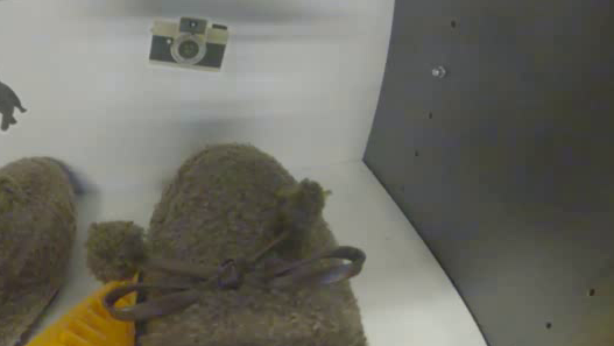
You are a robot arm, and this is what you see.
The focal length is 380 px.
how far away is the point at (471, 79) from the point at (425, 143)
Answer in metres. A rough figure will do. Best guess: 0.06 metres.
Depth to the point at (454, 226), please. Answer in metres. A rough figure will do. Around 0.21 metres.
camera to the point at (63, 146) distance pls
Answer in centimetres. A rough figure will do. The point at (63, 146) sits about 19 centimetres away.
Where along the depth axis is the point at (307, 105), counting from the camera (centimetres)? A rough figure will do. Estimated at 24 centimetres.
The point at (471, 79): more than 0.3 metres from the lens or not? No.
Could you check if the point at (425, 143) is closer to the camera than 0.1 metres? No.
